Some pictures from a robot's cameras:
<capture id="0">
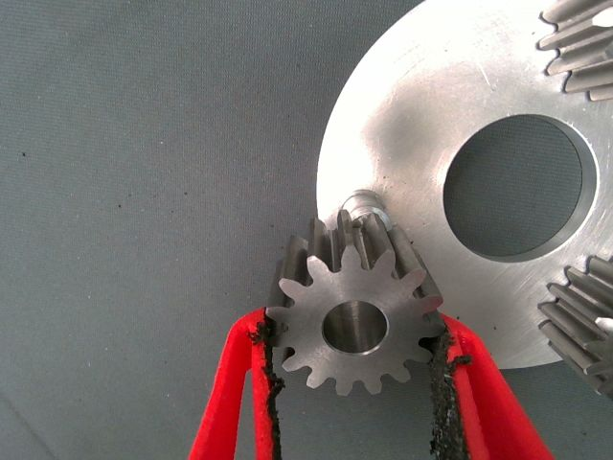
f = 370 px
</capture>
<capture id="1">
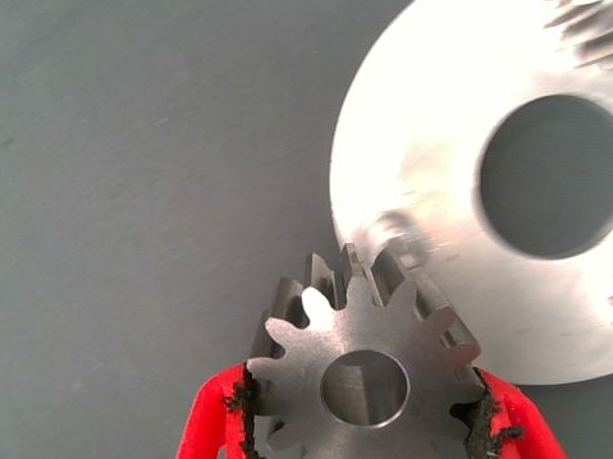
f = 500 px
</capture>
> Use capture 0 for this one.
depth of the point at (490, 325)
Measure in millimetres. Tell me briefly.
145 mm from the camera.
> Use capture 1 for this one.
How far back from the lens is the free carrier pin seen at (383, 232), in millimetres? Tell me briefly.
167 mm, roughly.
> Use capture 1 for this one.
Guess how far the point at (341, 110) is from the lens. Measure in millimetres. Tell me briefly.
165 mm or so.
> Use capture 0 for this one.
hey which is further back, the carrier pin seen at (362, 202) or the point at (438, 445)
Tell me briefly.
The carrier pin seen at (362, 202) is further away.
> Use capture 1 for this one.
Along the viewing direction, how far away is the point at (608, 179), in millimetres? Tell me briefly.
About 163 mm.
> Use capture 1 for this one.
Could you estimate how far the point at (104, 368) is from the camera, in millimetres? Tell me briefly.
About 185 mm.
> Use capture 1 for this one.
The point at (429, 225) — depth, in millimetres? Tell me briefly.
Roughly 165 mm from the viewpoint.
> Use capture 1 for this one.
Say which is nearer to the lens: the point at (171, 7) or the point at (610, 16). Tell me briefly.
The point at (610, 16) is nearer.
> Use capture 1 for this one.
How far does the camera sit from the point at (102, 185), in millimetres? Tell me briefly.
Maybe 176 mm.
